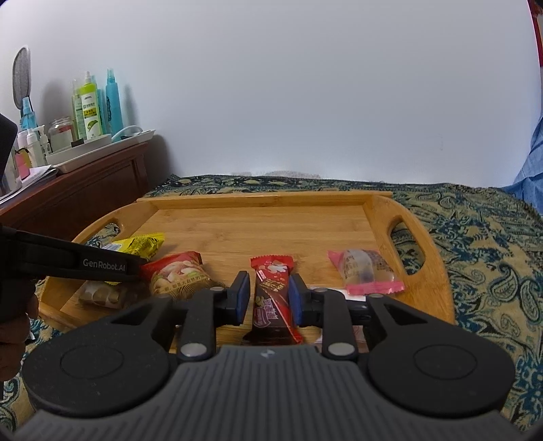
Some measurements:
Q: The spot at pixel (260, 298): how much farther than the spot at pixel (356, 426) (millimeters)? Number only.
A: 138
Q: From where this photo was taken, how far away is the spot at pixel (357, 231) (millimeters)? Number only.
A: 268
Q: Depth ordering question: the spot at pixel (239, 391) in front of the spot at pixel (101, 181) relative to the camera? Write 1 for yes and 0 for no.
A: 1
